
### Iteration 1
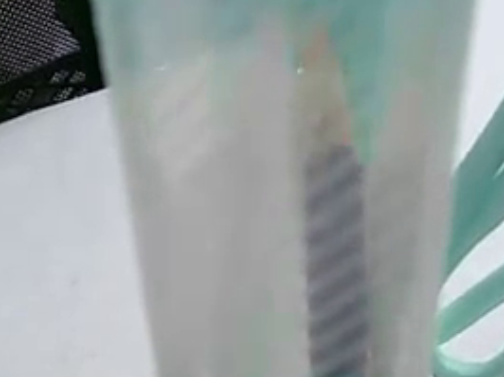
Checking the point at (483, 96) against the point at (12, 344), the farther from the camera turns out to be the point at (483, 96).

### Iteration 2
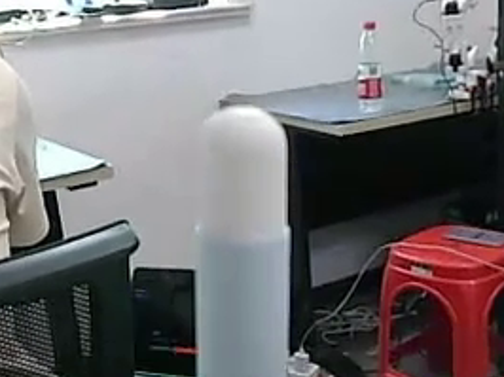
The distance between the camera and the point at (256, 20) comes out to 261.4 centimetres.
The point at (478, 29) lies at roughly 286.1 centimetres from the camera.

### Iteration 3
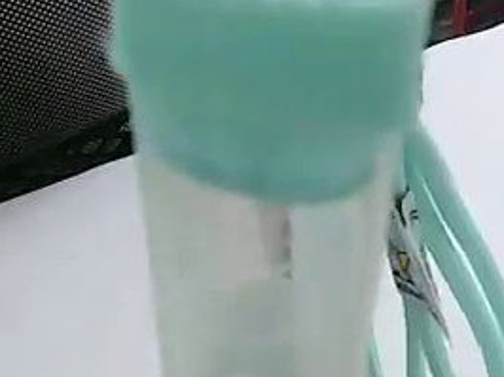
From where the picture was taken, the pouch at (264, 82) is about 8.1 centimetres away.

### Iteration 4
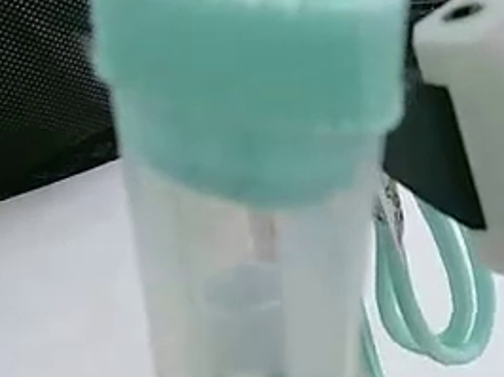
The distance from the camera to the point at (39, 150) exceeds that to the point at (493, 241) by 47.4 centimetres.
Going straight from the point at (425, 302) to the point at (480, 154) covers 24.4 centimetres.

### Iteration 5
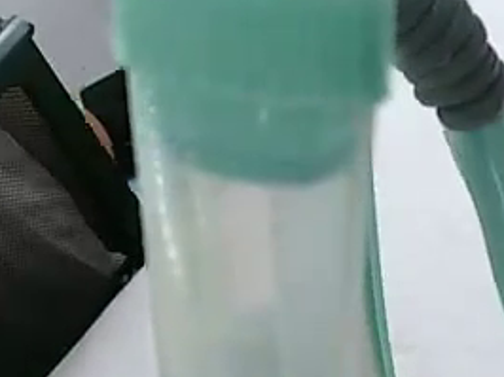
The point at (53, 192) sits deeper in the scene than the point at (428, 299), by 31.1 centimetres.
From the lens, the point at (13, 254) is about 71.4 centimetres away.
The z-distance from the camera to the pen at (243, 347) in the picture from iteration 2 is 11.3 centimetres.

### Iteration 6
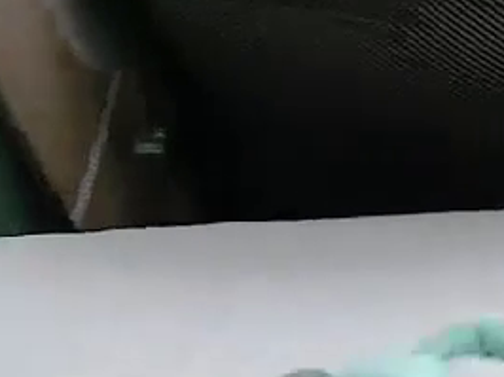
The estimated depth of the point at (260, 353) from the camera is 39.2 centimetres.
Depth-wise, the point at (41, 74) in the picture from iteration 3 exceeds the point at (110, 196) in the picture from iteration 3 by 13.9 centimetres.
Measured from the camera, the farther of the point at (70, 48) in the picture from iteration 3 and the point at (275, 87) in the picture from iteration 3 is the point at (70, 48) in the picture from iteration 3.
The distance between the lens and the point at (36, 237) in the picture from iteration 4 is 41.8 centimetres.
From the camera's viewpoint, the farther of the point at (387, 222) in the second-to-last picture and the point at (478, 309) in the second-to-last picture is the point at (387, 222) in the second-to-last picture.
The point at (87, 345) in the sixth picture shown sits 40.8 centimetres from the camera.
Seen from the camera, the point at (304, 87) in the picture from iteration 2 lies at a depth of 264.1 centimetres.
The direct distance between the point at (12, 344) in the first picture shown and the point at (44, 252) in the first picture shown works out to 5.3 centimetres.
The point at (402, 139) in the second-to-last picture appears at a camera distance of 58.5 centimetres.
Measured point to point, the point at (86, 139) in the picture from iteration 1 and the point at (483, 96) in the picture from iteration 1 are 19.7 centimetres apart.
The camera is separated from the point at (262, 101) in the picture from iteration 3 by 8.2 centimetres.
